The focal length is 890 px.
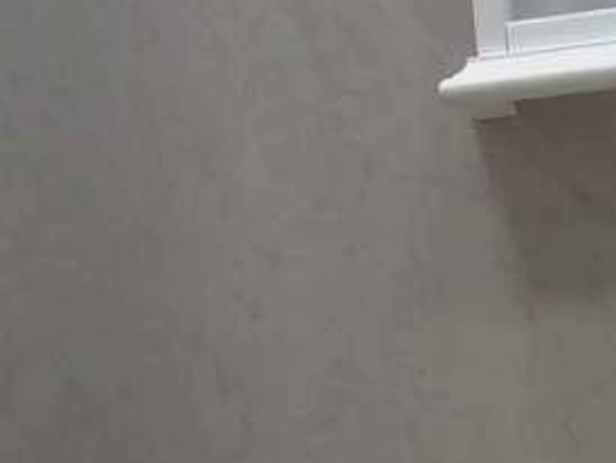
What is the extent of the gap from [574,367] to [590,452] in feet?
0.207

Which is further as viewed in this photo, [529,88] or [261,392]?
[261,392]

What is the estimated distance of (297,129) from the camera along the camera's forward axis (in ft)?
2.133

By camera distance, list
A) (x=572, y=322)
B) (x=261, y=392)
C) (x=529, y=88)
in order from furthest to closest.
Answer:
1. (x=261, y=392)
2. (x=572, y=322)
3. (x=529, y=88)

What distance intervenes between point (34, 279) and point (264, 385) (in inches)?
7.84

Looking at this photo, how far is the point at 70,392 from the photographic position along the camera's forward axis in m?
0.722

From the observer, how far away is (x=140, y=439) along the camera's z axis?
704 mm

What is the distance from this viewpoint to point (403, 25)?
0.623 m

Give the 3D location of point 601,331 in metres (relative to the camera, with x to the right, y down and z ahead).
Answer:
(0.201, 0.067, 0.585)

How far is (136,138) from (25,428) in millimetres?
251

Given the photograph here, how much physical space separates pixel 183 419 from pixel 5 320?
163 millimetres

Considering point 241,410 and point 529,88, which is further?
point 241,410

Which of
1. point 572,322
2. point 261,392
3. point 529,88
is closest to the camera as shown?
point 529,88

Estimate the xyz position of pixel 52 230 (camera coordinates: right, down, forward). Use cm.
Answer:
(-19.0, 0.2, 71.7)

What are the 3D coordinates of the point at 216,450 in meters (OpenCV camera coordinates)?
(-0.070, 0.168, 0.683)

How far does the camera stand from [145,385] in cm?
70.0

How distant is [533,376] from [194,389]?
0.259 metres

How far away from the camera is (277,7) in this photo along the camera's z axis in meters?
0.651

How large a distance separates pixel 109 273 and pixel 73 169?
0.080 meters

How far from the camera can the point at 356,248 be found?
63.9cm

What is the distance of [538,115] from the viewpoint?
0.594m

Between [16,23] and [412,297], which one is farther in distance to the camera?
[16,23]

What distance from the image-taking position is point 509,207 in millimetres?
602
